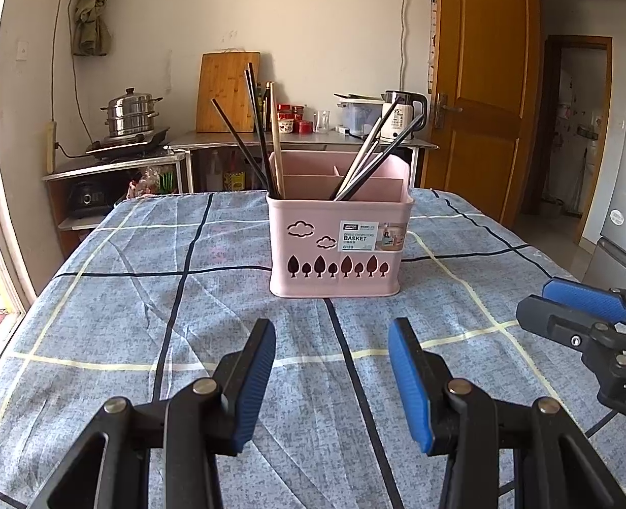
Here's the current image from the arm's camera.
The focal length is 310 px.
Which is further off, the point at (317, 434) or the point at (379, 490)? the point at (317, 434)
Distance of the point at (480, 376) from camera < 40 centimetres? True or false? true
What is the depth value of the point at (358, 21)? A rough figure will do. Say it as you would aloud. one hundred thirty-seven centimetres
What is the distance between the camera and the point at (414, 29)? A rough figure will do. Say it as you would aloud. one hundred forty-two centimetres
